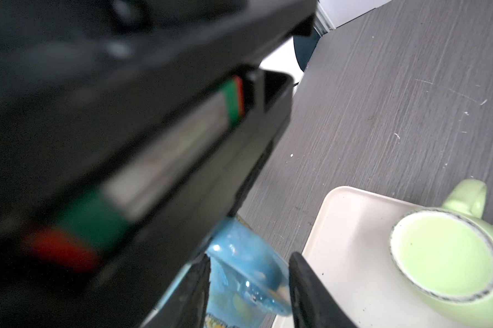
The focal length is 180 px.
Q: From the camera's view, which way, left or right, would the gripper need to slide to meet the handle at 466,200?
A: right
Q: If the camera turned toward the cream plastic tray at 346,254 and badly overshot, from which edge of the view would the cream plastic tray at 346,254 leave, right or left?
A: left
